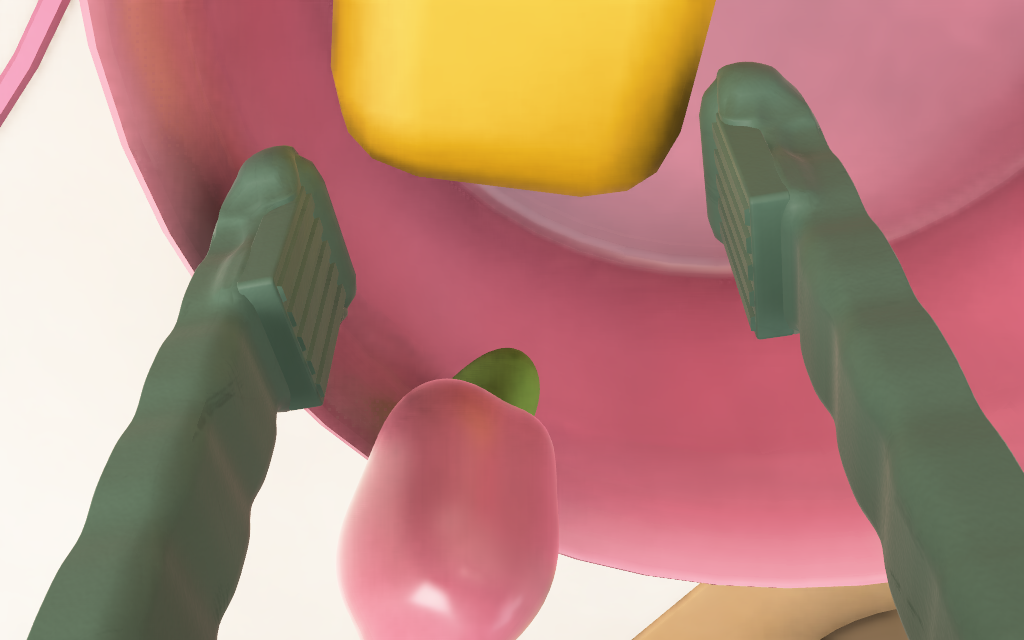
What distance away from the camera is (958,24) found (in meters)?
0.259

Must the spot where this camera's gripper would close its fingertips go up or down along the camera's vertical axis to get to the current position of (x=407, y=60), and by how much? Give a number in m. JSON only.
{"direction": "up", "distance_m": 0.018}

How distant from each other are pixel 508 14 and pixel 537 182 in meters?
0.032

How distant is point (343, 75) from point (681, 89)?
0.185 feet

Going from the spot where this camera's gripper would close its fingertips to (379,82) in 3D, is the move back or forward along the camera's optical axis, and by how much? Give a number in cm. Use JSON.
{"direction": "back", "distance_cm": 1.9}

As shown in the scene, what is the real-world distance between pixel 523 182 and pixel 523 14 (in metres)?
0.032

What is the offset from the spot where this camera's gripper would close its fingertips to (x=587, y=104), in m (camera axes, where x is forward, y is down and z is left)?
(-0.018, -0.012, -0.011)

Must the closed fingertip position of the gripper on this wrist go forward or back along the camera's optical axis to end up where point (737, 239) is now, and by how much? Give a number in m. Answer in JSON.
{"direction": "back", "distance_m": 0.027}

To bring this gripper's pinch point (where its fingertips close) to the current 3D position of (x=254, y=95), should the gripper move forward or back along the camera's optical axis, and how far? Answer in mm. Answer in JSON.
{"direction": "forward", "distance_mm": 29}

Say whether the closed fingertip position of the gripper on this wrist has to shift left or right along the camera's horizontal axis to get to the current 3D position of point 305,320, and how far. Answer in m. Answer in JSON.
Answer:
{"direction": "left", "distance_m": 0.034}

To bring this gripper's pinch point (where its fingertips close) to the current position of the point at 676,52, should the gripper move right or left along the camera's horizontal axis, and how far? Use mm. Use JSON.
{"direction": "right", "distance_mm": 25}

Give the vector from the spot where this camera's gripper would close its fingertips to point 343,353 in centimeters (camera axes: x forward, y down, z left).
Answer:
(2.2, 2.9, 3.5)

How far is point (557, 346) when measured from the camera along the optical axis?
0.864 feet

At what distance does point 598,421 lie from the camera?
0.249m

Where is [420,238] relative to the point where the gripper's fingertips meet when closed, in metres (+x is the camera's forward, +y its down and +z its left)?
(0.079, 0.001, 0.025)

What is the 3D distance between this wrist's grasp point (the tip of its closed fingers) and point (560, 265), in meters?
0.115

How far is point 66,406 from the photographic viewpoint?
0.343 meters

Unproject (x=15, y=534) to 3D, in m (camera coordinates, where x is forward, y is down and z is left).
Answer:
(0.382, 0.084, 0.195)

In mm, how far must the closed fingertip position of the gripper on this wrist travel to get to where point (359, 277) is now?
63

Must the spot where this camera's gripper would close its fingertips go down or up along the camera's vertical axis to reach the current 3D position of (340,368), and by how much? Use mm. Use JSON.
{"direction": "down", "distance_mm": 32}
